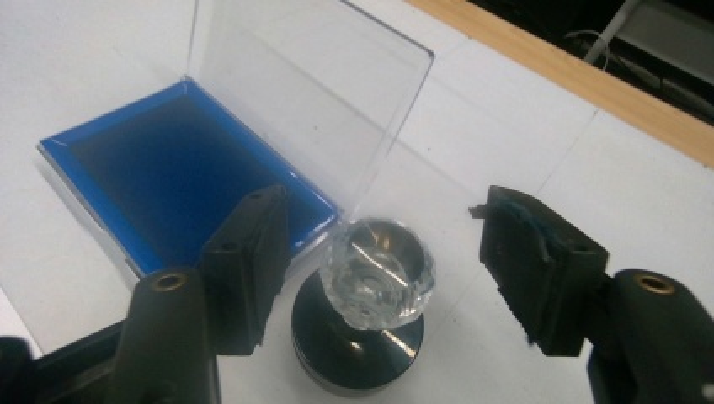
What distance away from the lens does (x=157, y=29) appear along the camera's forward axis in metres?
0.273

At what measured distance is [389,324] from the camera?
10.4 cm

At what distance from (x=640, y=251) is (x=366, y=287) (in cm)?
19.5

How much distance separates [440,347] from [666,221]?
6.99 inches

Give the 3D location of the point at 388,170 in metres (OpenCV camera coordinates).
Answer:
(0.019, -0.019, 0.221)

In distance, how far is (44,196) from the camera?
0.182 m

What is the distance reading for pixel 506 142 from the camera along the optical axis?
9.87 inches

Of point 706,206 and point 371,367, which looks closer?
point 371,367

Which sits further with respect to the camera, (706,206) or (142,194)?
(706,206)

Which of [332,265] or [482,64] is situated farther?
[482,64]

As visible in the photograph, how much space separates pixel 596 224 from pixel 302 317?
18.6 centimetres

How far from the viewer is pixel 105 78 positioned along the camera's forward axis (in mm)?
236

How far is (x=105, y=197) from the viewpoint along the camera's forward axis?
0.170 m

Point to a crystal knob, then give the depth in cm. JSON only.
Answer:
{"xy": [376, 281], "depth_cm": 10.4}

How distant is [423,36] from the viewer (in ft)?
1.036

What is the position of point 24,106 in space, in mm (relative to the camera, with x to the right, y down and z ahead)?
(-195, -56, 213)

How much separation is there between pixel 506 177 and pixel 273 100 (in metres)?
0.153

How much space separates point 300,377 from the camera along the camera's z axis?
0.492ft
